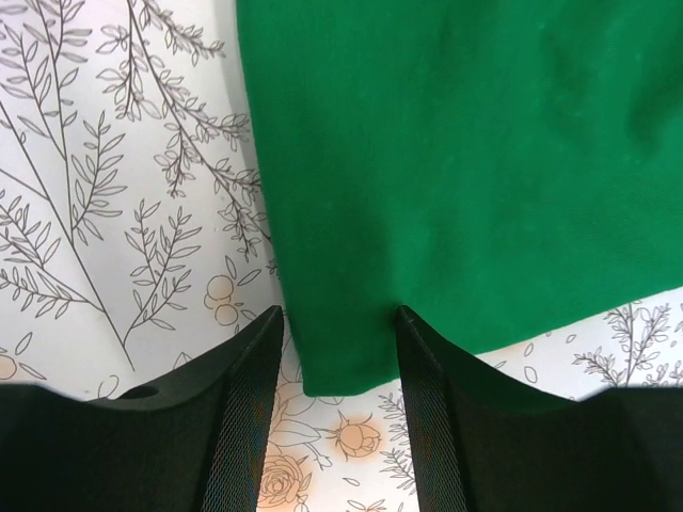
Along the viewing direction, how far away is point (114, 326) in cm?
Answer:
The depth is 14.4 centimetres.
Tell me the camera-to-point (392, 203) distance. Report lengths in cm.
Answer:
I'd say 14.5 centimetres.
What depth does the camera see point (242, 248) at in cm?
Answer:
That's 14.6 centimetres.
